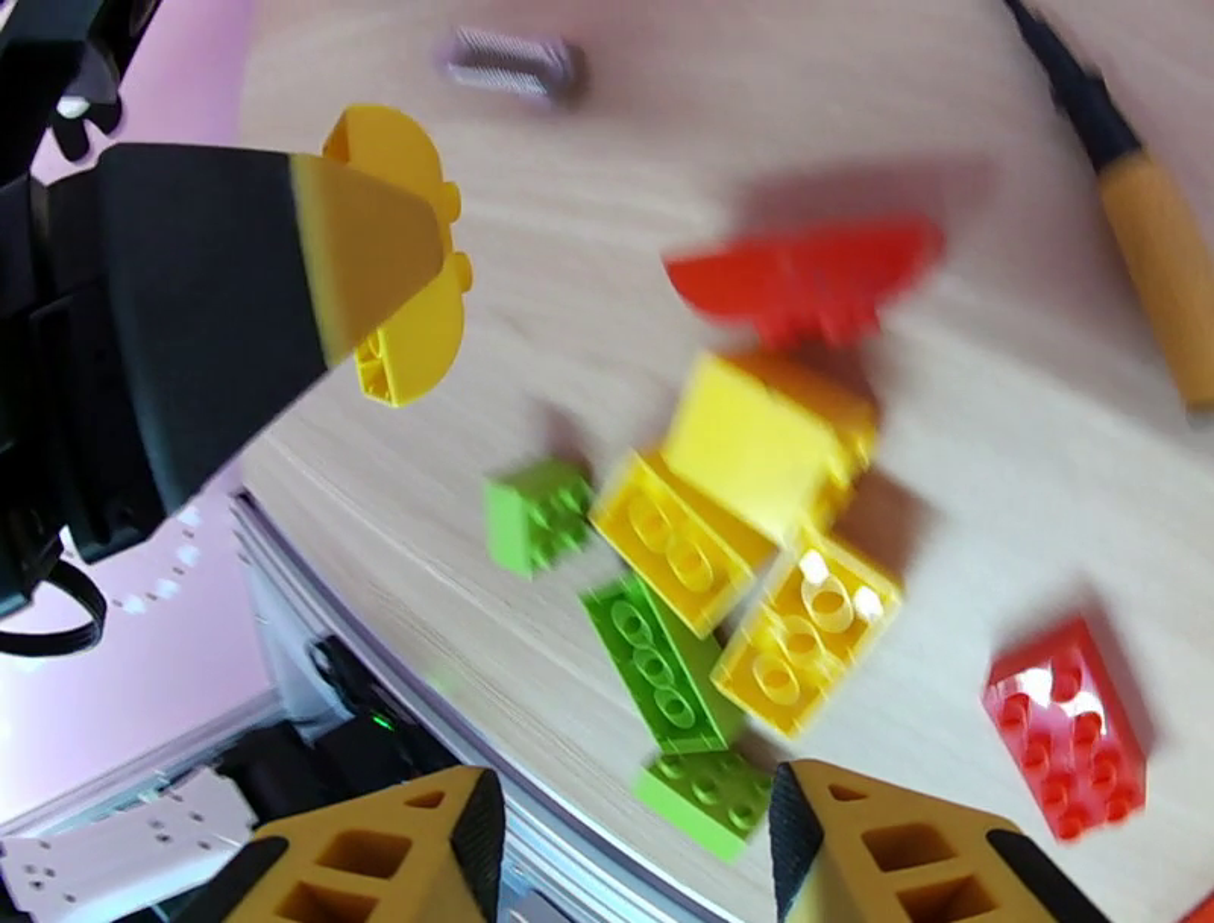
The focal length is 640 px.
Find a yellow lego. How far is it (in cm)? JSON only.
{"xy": [689, 550], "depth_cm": 18.1}
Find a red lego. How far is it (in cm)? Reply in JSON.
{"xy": [1052, 700], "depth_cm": 12.3}
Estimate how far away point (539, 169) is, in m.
0.200
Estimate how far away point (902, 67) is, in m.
0.120
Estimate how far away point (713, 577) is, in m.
0.179
